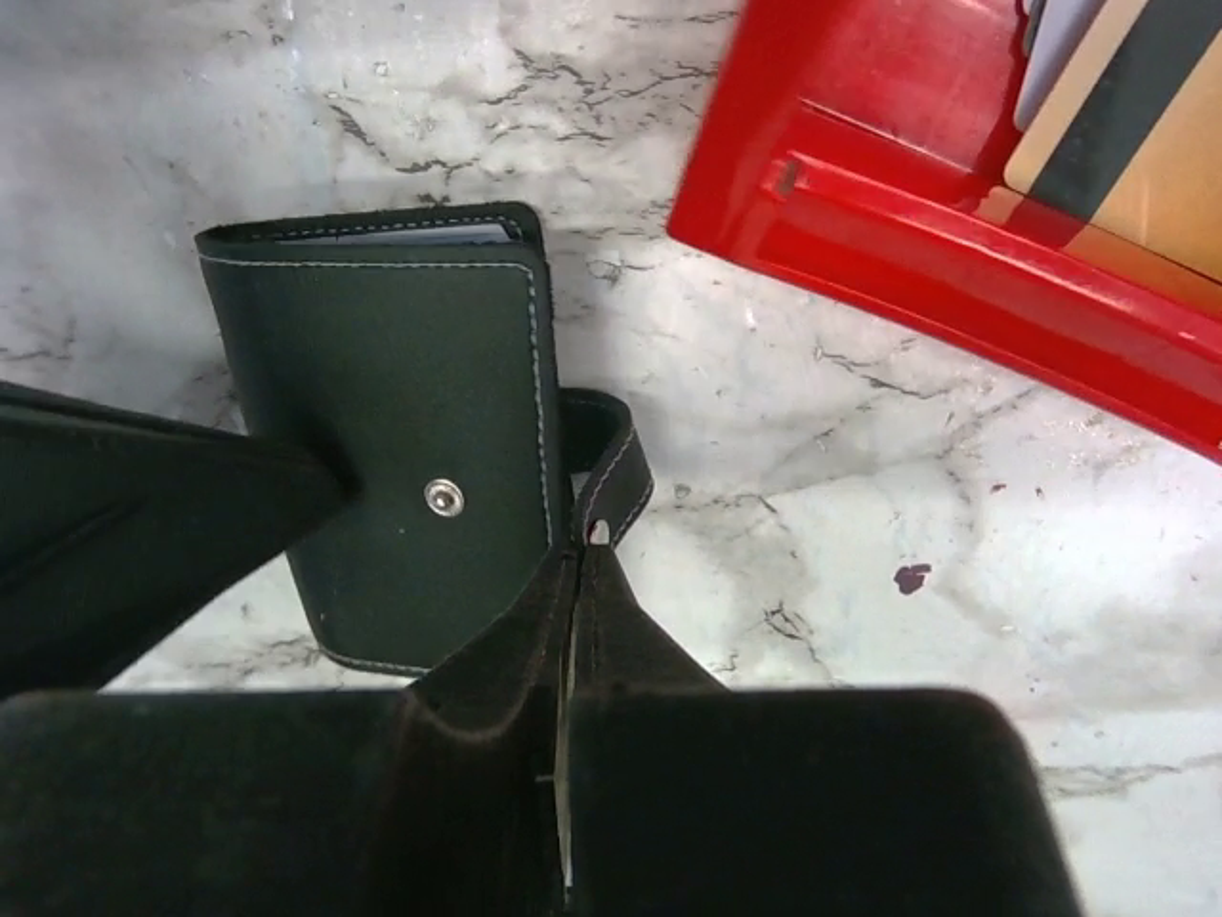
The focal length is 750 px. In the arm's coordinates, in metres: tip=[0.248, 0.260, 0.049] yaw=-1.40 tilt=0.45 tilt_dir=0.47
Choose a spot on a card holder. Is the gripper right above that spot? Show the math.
Card holder: pixel (388, 335)
Spot straight below the gripper: (597, 534)
Error right in the picture ≈ -0.038 m
Error up in the picture ≈ 0.043 m
Picture right, in the arm's axes = (cos(yaw), sin(yaw)) = (cos(-1.40), sin(-1.40)) = (0.170, -0.985)
Picture up, in the arm's axes = (-sin(yaw), cos(yaw)) = (0.985, 0.170)
Move = error right × picture right + error up × picture up = -0.038 × (0.170, -0.985) + 0.043 × (0.985, 0.170) = (0.036, 0.045) m
Target = tip + move = (0.248, 0.260) + (0.036, 0.045) = (0.284, 0.305) m
Length of the move = √(0.036² + 0.045²) = 0.058 m
Lined up (within 0.02 m)? 0.058 ≥ 0.02, so no
